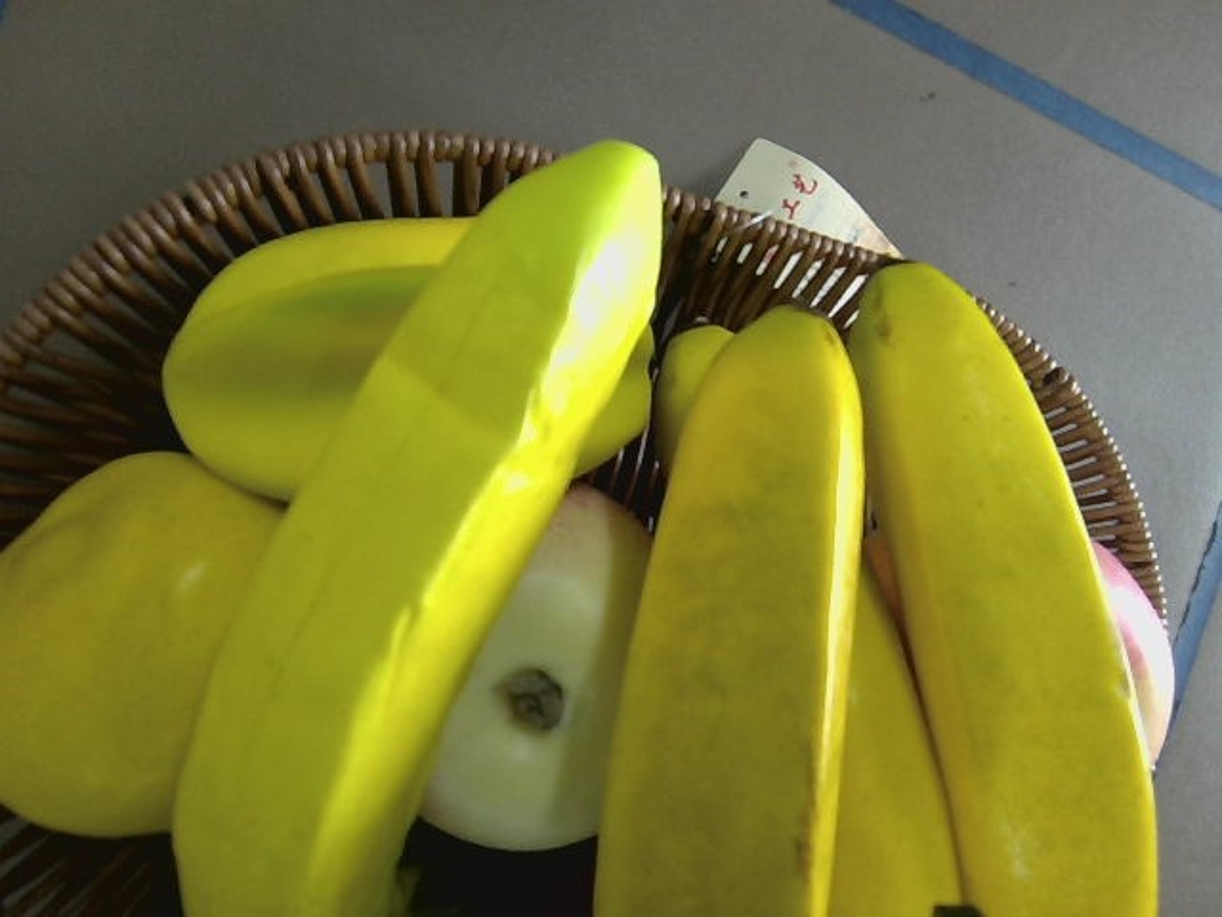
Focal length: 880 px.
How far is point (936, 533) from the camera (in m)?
0.171
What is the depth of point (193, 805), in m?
0.144
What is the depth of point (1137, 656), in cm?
19.9
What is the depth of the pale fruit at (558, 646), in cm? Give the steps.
Real size ≈ 7.4 cm
Edge pixels: (500, 847), (603, 497)
Apparent size = sqrt((603 - 500)^2 + (847 - 497)^2) = 365 px
Depth = focal length * real size / apparent size = 880 * 7.4 / 365 = 17.8 cm
